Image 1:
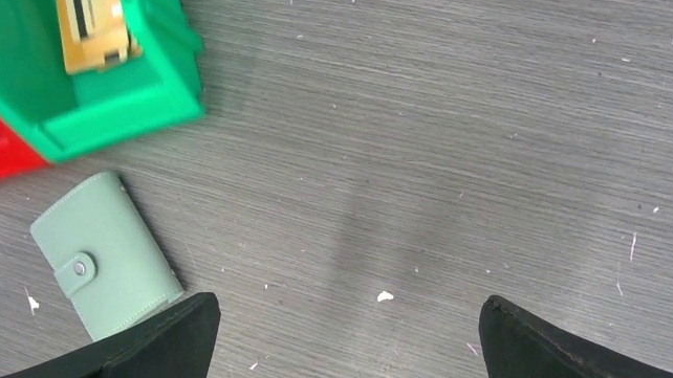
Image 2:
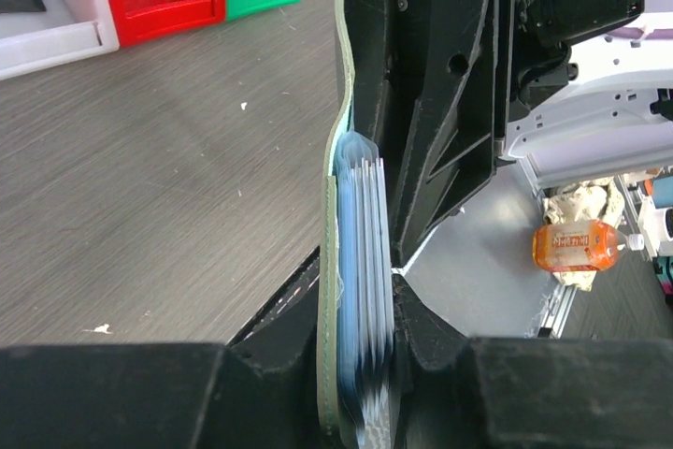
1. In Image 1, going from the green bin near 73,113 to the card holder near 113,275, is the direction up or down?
Down.
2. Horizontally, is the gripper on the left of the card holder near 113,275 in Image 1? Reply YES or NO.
NO.
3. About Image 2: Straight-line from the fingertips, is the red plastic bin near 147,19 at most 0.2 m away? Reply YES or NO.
NO.
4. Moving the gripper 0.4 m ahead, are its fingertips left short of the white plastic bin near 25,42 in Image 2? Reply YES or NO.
NO.
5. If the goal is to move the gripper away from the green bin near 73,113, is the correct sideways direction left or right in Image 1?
Right.
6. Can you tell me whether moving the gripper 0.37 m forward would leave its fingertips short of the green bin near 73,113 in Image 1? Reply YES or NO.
NO.
